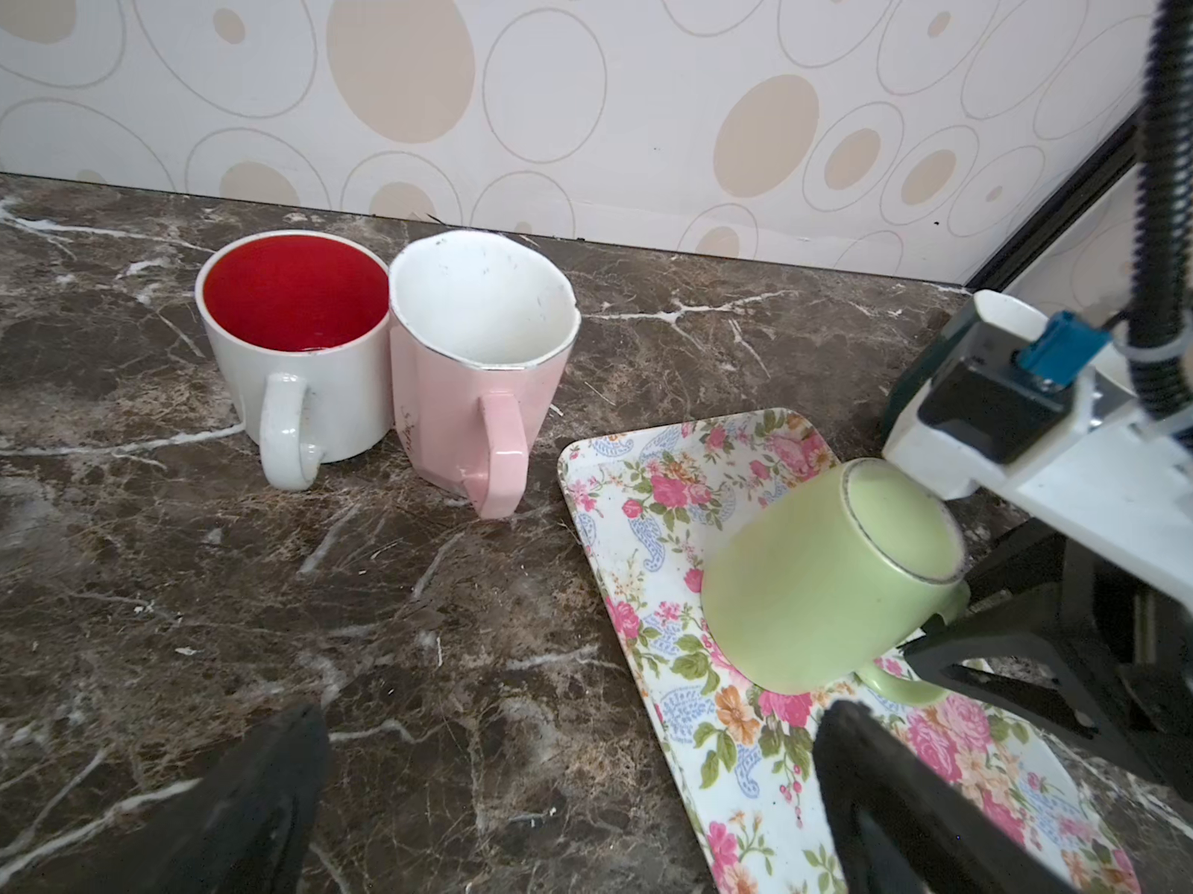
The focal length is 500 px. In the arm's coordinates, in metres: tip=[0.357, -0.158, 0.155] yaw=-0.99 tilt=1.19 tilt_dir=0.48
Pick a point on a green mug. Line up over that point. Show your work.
Green mug: pixel (813, 579)
Where the gripper would land: (480, 819)
Offset right in the image ≈ 0.125 m
Offset up in the image ≈ 0.076 m
Image right, in the arm's axes = (cos(yaw), sin(yaw)) = (cos(-0.99), sin(-0.99)) = (0.549, -0.836)
Image up, in the arm's axes = (-sin(yaw), cos(yaw)) = (0.836, 0.549)
Move = offset right × image right + offset up × image up = 0.125 × (0.549, -0.836) + 0.076 × (0.836, 0.549) = (0.132, -0.063) m
New position = tip + move = (0.357, -0.158) + (0.132, -0.063) = (0.489, -0.221) m
Length of the move = √(0.132² + (-0.063)²) = 0.146 m
Lined up already (within 0.02 m)? 0.146 ≥ 0.02, so no
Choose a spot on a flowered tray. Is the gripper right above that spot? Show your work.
Flowered tray: pixel (642, 496)
Where the gripper would land: (480, 819)
Offset right in the image ≈ 0.082 m
Offset up in the image ≈ 0.158 m
Image right, in the arm's axes = (cos(yaw), sin(yaw)) = (cos(-0.99), sin(-0.99)) = (0.549, -0.836)
Image up, in the arm's axes = (-sin(yaw), cos(yaw)) = (0.836, 0.549)
Move = offset right × image right + offset up × image up = 0.082 × (0.549, -0.836) + 0.158 × (0.836, 0.549) = (0.177, 0.018) m
New position = tip + move = (0.357, -0.158) + (0.177, 0.018) = (0.534, -0.140) m
Length of the move = √(0.177² + 0.018²) = 0.178 m
Lined up (within 0.02 m)? 0.178 ≥ 0.02, so no
